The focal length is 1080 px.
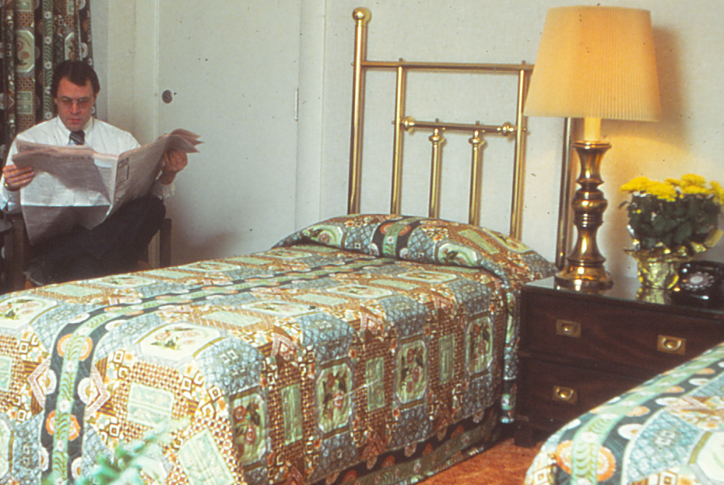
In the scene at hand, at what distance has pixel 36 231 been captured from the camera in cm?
327

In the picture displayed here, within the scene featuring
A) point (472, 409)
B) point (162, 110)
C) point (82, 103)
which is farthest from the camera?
point (162, 110)

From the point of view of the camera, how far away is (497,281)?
3.07 meters

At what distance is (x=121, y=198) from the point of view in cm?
329

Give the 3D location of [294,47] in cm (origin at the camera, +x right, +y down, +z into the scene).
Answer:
(-24, -70, 390)

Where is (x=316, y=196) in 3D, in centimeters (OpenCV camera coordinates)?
(-16, -17, 388)

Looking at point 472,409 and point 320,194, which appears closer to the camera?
point 472,409

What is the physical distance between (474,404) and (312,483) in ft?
2.36

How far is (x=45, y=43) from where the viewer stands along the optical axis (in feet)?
13.0

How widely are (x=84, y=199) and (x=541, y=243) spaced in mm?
1435

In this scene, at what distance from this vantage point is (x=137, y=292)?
2.58 metres

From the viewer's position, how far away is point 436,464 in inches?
110

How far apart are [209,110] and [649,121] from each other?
1722mm

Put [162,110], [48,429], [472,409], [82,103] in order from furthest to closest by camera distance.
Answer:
[162,110] > [82,103] > [472,409] > [48,429]

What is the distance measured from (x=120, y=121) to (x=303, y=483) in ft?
7.73

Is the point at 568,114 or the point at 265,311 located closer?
the point at 265,311

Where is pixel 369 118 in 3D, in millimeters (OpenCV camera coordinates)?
(25, -428, 3746)

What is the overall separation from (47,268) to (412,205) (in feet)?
4.05

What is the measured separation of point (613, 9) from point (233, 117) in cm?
161

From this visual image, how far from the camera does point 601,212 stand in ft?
10.2

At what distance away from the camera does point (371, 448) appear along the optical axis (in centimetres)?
252

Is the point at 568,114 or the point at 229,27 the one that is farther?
the point at 229,27

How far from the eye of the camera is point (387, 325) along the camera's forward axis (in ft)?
8.43
